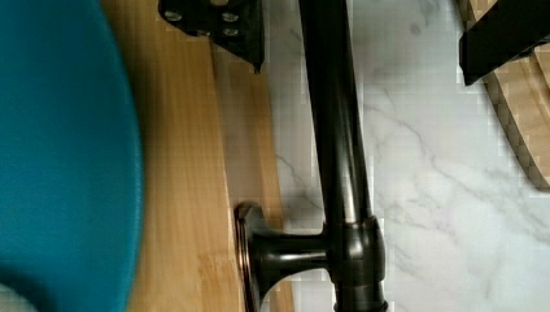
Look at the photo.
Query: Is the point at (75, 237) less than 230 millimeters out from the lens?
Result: yes
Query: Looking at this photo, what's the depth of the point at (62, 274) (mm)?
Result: 141 millimeters
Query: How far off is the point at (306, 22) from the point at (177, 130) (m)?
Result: 0.081 meters
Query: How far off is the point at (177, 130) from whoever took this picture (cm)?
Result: 14.5 centimeters
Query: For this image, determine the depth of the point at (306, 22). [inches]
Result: 7.2 inches
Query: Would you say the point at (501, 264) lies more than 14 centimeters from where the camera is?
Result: yes
